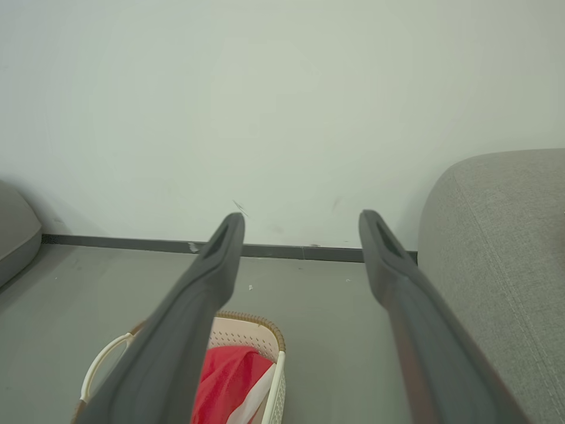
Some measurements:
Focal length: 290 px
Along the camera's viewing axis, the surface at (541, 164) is 15.0 inches out.
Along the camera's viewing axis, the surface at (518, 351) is 9.1 inches out.
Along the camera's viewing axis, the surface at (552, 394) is 7.7 inches out.
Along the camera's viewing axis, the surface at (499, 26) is 16.8 inches out.
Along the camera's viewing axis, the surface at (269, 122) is 24.6 inches out.
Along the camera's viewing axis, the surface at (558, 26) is 15.9 inches out.
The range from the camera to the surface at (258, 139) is 25.8 inches.
